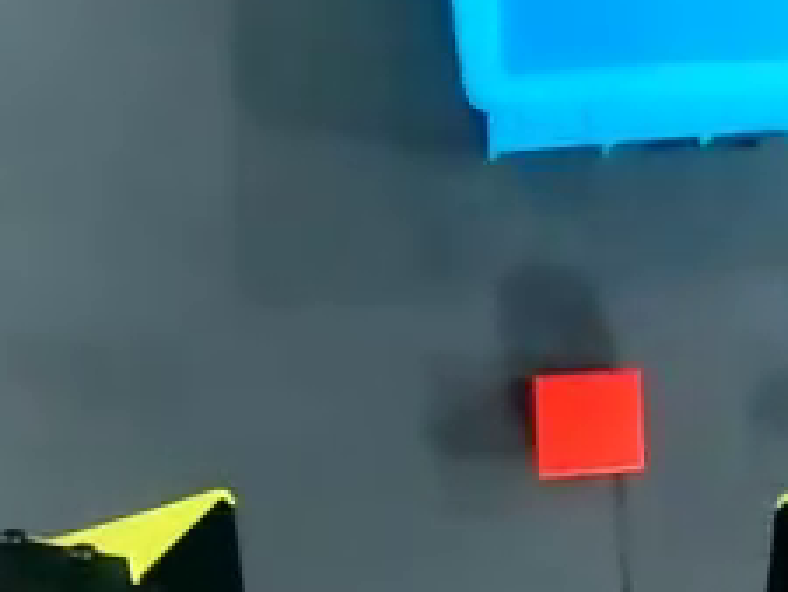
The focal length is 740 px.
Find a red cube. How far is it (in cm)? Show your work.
Pixel: (590, 432)
Edges: (534, 425), (642, 425)
Span in the image = 642 - 534 = 108 px
Physical span ≈ 3.1 cm
Depth = focal length · physical span / span in the image = 740 · 3.1 / 108 = 21.2 cm
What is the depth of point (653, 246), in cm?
23.9
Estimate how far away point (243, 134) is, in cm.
24.2
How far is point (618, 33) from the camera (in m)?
0.25
